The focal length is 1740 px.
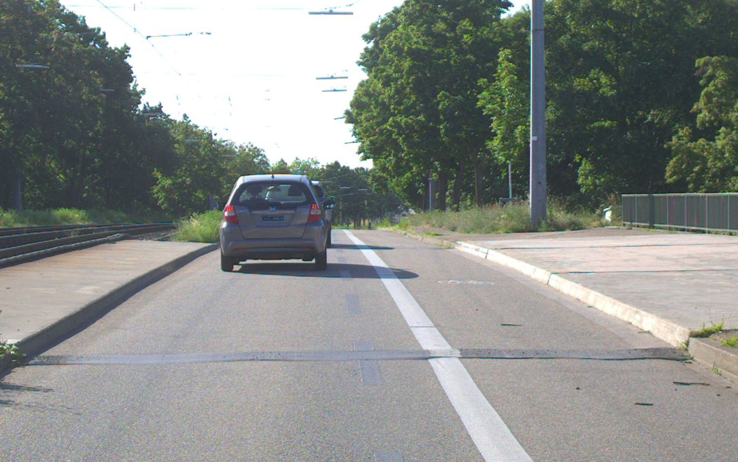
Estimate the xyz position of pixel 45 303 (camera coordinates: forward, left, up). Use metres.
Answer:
(18.05, 3.37, -0.75)

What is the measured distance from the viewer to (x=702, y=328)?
1525cm

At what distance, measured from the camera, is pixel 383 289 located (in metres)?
22.4

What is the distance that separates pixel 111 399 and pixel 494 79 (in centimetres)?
5708

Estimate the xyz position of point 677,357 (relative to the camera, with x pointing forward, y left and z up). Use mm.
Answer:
(14467, -2561, -1042)

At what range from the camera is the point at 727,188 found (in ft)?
153

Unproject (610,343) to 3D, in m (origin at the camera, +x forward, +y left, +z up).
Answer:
(15.60, -2.16, -1.00)

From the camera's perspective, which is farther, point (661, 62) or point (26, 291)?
point (661, 62)

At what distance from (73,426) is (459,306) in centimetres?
943

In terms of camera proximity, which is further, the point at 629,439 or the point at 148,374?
the point at 148,374

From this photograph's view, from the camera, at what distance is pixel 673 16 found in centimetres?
6295

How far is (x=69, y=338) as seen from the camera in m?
15.8

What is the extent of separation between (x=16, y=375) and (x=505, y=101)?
46.9 m

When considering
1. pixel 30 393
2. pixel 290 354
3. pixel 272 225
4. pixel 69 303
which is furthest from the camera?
pixel 272 225

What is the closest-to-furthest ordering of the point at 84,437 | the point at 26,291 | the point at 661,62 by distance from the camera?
the point at 84,437 → the point at 26,291 → the point at 661,62

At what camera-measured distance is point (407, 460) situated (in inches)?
364

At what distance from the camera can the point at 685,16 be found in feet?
208

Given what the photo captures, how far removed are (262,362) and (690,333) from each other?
12.8ft

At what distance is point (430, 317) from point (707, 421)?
719 cm

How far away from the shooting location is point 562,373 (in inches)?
527

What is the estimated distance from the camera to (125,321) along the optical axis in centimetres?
1771

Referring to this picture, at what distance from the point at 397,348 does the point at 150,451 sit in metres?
5.64

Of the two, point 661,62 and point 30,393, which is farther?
point 661,62
